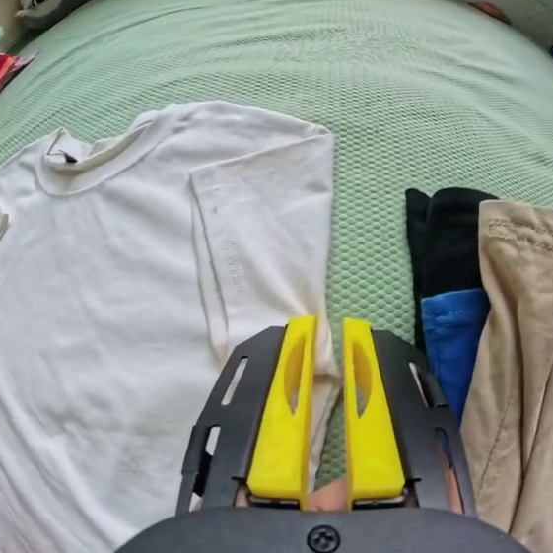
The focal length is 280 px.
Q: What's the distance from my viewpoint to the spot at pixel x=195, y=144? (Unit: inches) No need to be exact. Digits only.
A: 11
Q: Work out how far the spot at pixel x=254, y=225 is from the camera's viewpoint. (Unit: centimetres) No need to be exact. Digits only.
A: 24
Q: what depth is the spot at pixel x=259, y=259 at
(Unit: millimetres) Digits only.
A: 230
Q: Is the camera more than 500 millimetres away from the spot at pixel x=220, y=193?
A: no
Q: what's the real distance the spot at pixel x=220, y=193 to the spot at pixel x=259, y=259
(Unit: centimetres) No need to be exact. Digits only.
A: 8
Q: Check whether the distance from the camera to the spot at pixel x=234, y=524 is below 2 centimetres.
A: no
